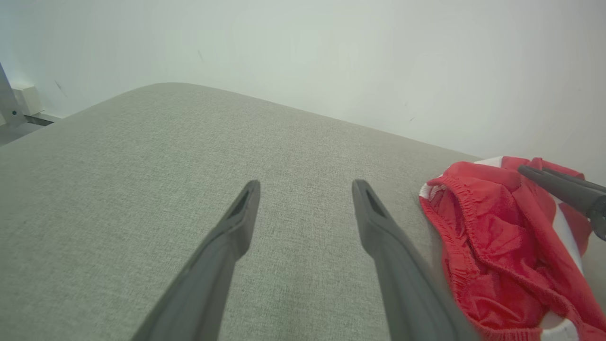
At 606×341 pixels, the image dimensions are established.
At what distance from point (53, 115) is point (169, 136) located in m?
0.798

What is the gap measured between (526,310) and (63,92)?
1.118 m

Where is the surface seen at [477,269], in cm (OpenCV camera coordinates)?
(16.0, 8.2, 20.0)

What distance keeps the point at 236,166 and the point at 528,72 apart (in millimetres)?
760

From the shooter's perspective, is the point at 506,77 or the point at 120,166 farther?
the point at 506,77

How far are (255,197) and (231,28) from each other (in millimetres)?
608

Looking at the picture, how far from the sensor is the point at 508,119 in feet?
2.012

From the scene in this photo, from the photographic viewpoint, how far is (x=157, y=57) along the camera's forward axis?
59.0cm

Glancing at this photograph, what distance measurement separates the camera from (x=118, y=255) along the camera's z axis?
0.541ft

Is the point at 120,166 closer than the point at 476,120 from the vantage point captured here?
Yes

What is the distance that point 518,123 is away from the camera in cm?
61.6

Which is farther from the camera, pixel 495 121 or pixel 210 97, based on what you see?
pixel 495 121

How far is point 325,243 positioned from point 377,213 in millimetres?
132

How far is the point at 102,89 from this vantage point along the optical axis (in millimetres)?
646

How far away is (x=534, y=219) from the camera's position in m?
0.237

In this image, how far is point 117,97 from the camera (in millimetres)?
371

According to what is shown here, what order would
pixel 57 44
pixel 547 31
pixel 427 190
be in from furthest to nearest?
pixel 57 44 → pixel 547 31 → pixel 427 190

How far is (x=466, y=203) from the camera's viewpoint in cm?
23.6

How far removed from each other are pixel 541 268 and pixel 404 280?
0.258 m

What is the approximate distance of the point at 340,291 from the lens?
0.183m

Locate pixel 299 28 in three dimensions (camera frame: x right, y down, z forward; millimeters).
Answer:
(-8, -368, 541)

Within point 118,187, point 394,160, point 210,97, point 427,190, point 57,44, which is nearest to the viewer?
point 118,187

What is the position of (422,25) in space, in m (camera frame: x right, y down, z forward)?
(0.281, -0.366, 0.517)
